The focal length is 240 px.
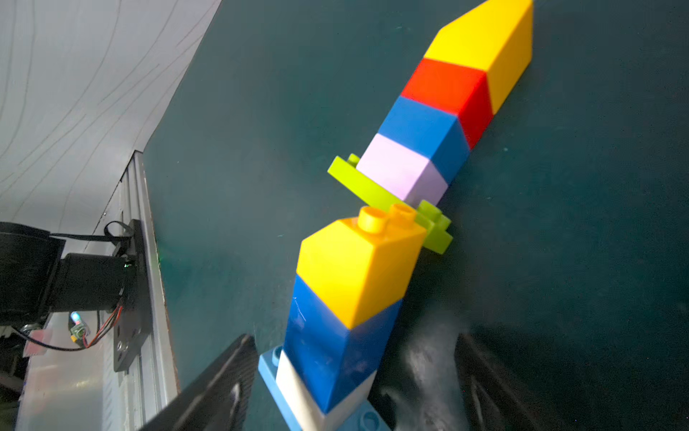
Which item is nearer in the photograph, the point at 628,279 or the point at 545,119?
the point at 628,279

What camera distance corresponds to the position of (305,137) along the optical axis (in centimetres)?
19.9

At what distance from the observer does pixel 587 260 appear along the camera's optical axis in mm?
89

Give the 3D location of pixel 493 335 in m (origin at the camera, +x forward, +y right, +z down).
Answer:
(0.098, 0.058, 0.047)

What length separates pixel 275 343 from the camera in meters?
0.16

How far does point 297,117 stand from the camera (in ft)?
0.69

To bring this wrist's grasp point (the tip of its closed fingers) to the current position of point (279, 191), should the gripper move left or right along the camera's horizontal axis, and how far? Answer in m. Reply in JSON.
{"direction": "left", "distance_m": 0.059}

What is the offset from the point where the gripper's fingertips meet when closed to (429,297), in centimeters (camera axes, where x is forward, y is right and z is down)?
(2.0, 3.7, -1.2)

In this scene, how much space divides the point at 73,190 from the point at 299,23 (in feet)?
1.95

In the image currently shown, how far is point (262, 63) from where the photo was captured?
27.8 cm

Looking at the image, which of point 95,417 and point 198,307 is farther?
point 95,417

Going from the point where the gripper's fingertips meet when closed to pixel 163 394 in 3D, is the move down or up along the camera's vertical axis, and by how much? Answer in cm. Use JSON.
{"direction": "down", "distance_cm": 10.1}

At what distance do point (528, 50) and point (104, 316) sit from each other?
52.7cm

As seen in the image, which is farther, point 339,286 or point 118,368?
point 118,368

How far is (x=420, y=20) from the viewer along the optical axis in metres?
0.16

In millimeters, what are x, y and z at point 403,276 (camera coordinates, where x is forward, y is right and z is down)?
(90, 20, 22)

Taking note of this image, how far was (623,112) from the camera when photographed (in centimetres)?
9.3

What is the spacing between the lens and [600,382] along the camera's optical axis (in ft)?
0.26

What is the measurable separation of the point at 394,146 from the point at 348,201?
0.187ft

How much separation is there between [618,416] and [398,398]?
0.244ft

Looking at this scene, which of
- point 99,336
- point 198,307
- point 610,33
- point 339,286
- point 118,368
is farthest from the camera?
point 99,336

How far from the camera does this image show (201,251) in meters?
0.25

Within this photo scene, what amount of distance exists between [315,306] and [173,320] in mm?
240

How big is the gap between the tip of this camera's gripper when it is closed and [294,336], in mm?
23

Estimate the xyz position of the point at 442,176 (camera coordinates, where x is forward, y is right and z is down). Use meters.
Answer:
(0.110, 0.042, -0.015)

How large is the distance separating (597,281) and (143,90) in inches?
25.99

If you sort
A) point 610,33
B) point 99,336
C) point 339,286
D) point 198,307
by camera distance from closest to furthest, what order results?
1. point 339,286
2. point 610,33
3. point 198,307
4. point 99,336
